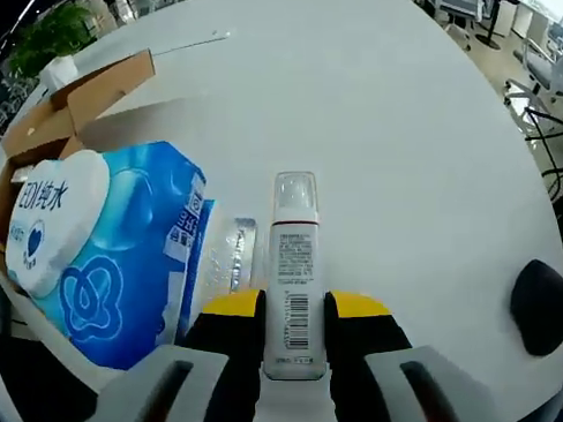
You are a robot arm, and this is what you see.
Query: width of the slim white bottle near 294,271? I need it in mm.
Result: 23
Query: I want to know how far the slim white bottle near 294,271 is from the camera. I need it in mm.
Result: 104
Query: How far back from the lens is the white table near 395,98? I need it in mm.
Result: 252
